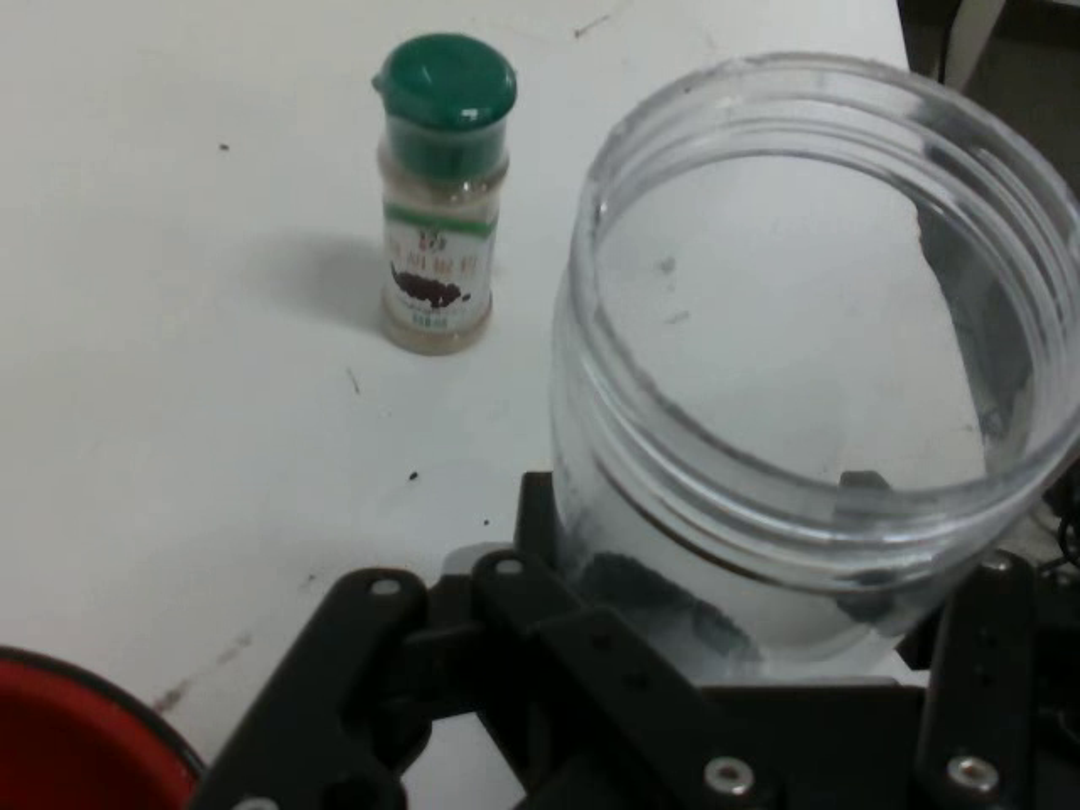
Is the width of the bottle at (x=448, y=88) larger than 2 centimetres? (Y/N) Y
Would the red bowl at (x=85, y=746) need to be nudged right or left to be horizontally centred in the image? right
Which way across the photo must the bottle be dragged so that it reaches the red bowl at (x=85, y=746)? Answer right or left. left
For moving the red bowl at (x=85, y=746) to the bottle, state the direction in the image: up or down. up
